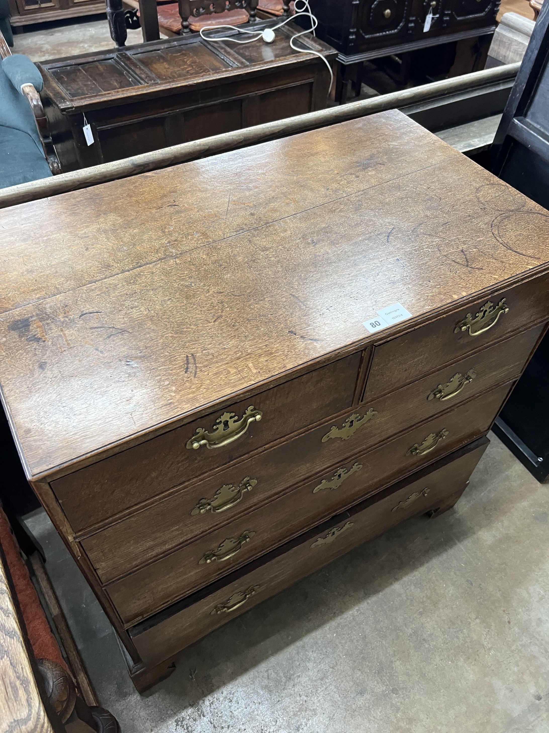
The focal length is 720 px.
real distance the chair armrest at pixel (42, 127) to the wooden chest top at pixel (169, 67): 0.61 m
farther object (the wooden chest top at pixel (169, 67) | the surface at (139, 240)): The wooden chest top at pixel (169, 67)
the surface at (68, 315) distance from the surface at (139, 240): 0.24 m
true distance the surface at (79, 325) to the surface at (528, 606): 1.55 m
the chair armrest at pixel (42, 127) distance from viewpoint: 2.53 m
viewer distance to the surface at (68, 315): 1.50 m
